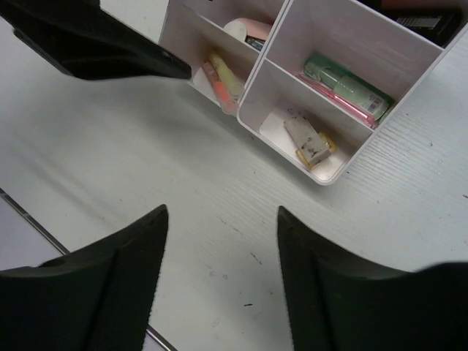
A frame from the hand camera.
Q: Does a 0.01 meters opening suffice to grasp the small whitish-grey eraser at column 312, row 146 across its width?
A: nope
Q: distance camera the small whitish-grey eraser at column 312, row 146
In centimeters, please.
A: 25.1
